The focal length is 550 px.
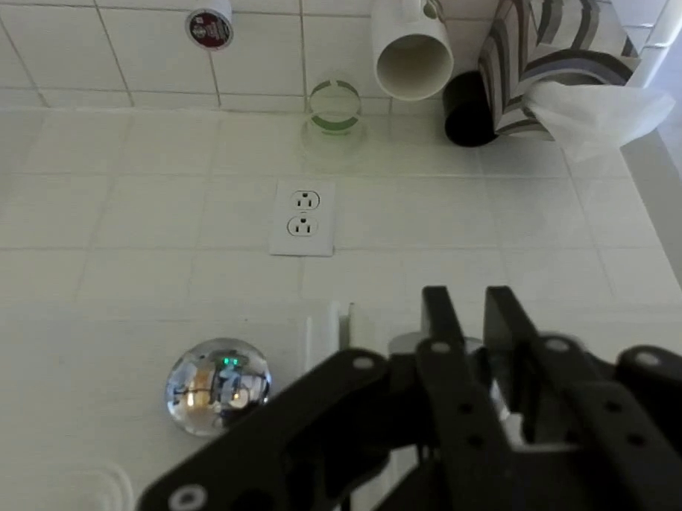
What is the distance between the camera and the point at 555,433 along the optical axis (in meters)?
0.105

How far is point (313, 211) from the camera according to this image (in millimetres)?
632

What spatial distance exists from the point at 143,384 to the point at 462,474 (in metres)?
0.133

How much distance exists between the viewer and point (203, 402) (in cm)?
16.6

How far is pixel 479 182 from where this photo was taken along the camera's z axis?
0.658m

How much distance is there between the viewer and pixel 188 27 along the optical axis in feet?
1.907

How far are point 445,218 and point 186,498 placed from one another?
0.565 meters

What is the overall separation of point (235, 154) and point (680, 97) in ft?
5.892

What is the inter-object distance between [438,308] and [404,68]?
0.492m

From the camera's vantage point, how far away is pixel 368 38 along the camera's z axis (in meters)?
0.637

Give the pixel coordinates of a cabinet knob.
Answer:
(405, 345)

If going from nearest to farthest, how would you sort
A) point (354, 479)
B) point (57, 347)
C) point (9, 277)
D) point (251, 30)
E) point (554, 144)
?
point (354, 479) → point (57, 347) → point (9, 277) → point (251, 30) → point (554, 144)

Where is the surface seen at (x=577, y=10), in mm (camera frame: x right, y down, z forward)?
(238, -247, 540)

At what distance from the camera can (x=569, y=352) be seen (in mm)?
122

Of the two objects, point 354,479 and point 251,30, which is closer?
point 354,479

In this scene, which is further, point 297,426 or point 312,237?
point 312,237

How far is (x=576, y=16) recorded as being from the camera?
0.534m

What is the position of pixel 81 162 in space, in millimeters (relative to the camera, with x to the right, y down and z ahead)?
(-311, -113, 678)
